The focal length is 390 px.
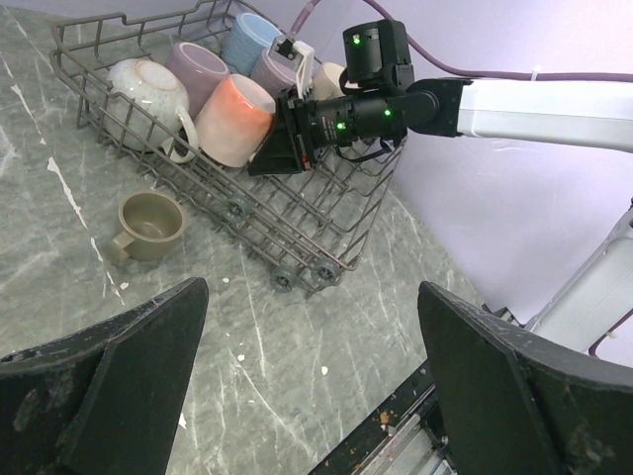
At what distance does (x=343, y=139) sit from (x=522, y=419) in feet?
1.41

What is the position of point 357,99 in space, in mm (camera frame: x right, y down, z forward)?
(49, -165, 453)

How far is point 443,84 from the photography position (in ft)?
1.29

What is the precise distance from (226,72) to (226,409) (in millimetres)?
429

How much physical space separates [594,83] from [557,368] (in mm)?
381

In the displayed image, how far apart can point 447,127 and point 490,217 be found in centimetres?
42.1

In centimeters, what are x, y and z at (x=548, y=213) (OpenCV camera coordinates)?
(41.9, -4.8, 69.0)

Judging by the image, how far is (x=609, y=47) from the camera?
586 millimetres

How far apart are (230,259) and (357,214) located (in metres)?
0.28

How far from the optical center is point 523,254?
0.73 meters

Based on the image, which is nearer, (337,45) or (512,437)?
(512,437)

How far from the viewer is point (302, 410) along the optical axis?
1.379 ft

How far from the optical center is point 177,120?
17.97 inches

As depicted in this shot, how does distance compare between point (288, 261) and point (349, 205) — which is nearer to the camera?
point (288, 261)

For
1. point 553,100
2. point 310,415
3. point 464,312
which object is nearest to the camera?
point 464,312

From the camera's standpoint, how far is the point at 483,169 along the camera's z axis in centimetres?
74.8

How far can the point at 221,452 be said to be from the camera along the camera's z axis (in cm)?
35.3

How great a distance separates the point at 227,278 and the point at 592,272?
40.3 centimetres

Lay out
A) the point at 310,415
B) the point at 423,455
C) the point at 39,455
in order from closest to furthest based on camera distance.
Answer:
the point at 39,455
the point at 310,415
the point at 423,455

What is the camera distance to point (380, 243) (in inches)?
26.50

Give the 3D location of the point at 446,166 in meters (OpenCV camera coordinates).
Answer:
(0.269, -0.151, 0.793)

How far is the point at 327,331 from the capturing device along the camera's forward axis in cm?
50.1

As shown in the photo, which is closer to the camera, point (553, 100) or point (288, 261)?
point (553, 100)
